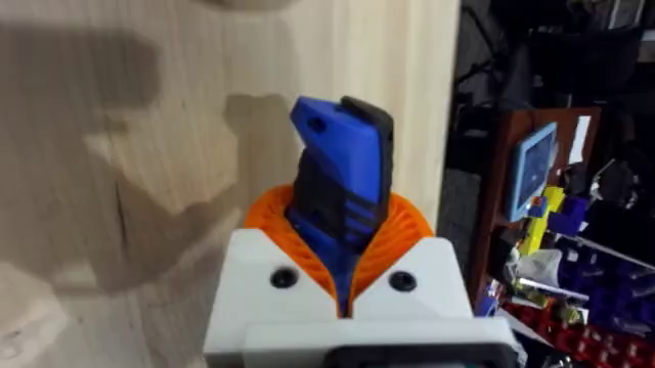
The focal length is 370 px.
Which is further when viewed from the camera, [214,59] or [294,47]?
[294,47]

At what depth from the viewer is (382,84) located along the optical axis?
0.373 metres

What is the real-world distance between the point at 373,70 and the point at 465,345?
296mm

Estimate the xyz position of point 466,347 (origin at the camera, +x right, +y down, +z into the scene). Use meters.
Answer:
(0.035, 0.044, 0.098)

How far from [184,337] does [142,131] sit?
0.149 metres

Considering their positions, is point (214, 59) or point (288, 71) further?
point (288, 71)

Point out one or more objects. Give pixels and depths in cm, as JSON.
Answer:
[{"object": "blue screwdriver", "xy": [343, 168], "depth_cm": 14.8}]

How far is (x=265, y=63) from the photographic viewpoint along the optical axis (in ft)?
0.847

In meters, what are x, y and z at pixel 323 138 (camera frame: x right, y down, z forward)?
(-0.003, -0.016, 0.148)

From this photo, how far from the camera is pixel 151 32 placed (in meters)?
0.198

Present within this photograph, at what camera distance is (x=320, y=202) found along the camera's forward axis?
0.157m

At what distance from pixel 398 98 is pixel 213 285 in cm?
26.3

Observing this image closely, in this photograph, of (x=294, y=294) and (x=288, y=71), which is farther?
(x=288, y=71)

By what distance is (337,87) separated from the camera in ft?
1.053

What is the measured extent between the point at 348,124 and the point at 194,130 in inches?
4.86

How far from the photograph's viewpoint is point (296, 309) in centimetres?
11.3

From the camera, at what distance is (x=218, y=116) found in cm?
23.9

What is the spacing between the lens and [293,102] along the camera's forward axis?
286mm
